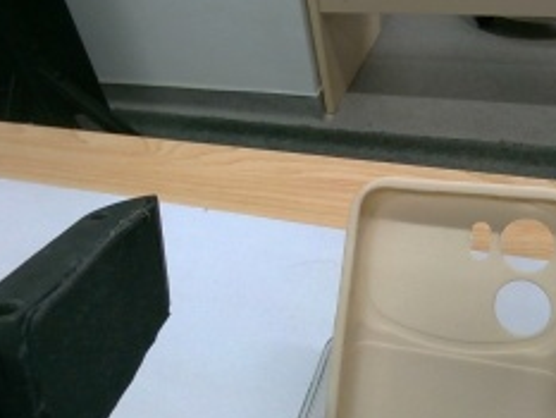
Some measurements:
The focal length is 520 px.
Q1. Looking at this photo, would you say point (213, 113) is nearer to the camera than point (454, 311)?
A1. No.

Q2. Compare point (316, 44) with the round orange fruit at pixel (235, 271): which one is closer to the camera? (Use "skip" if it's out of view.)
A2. skip

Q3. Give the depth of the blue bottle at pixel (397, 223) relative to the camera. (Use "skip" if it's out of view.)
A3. skip

Q4. Work out how far the beige phone case at pixel (461, 316) is from the camera's viewpoint. (Use "skip" if it's out of view.)
A4. Approx. 17.3 centimetres.

